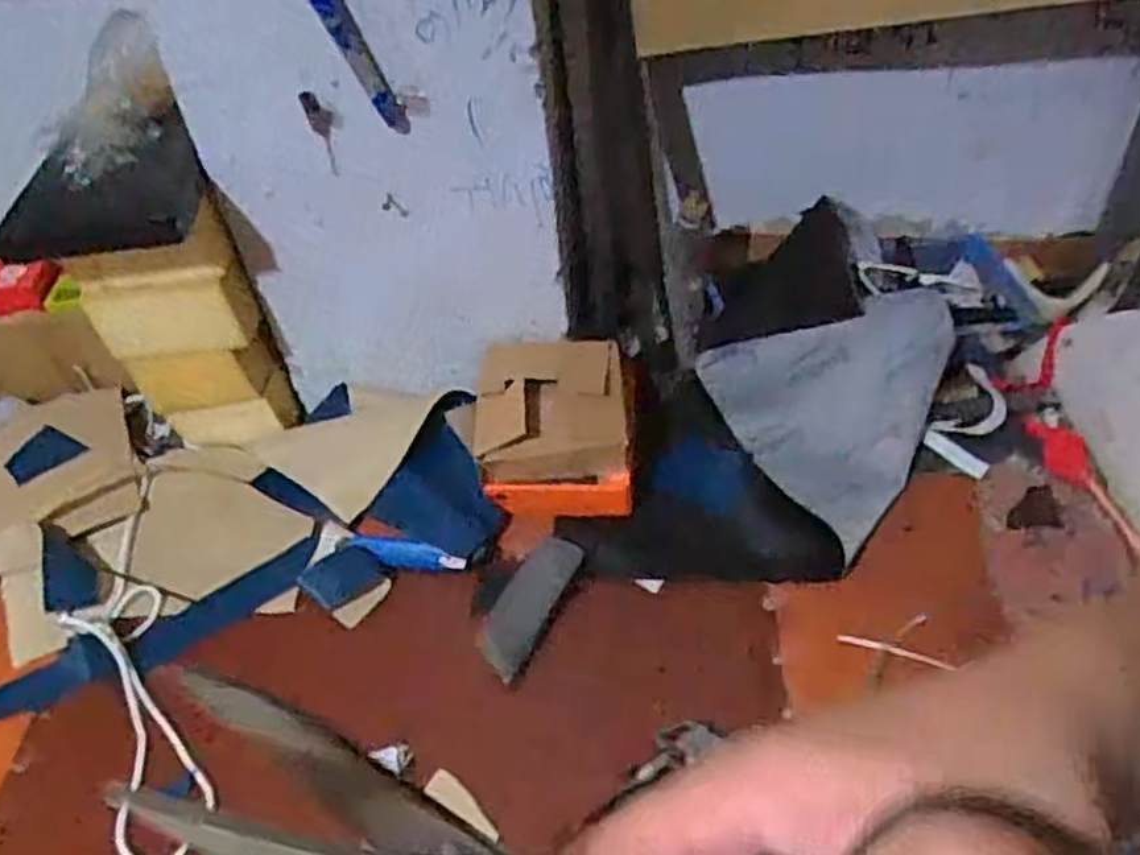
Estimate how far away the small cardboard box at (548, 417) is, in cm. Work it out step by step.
Edge pixels: (548, 341), (548, 518)
Real size ≈ 17.7 cm
Size in pixels = 518 - 341 = 177 px
Focal length ≈ 940 px
Depth = focal length × real size / size in pixels = 940 × 17.7 / 177 = 94.0 cm
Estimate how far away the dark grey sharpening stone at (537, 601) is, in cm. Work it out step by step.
Edge pixels: (568, 540), (494, 672)
Real size ≈ 13.7 cm
Size in pixels = √((568 - 494)² + (672 - 540)²) = 151 px
Depth = focal length × real size / size in pixels = 940 × 13.7 / 151 = 85.3 cm
